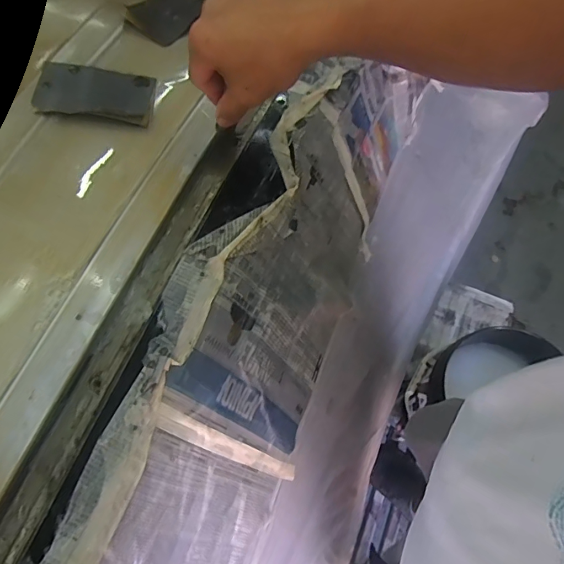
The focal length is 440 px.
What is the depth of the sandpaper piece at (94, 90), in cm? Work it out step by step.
Opposite edges: (36, 84), (154, 101)
Real size ≈ 12.6 cm
Size in pixels = sqrt((154 - 36)^2 + (101 - 84)^2) = 119 px
Depth = focal length * real size / size in pixels = 440 * 12.6 / 119 = 46.6 cm
